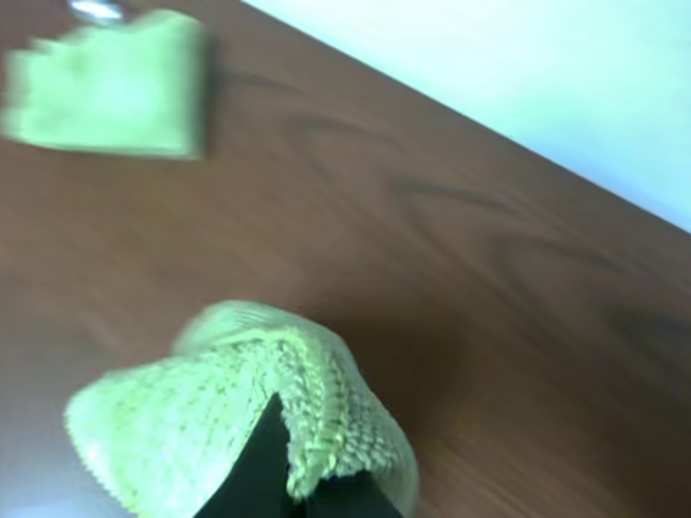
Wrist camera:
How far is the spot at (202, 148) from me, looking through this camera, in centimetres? about 39.2 cm
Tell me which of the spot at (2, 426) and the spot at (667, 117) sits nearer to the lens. the spot at (2, 426)
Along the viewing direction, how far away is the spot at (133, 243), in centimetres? about 35.1 cm
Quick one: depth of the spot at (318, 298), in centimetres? about 35.1 cm
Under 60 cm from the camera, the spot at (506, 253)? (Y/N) Y
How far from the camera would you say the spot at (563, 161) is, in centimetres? about 43.2 cm
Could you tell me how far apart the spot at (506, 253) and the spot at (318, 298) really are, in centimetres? about 15.3 cm
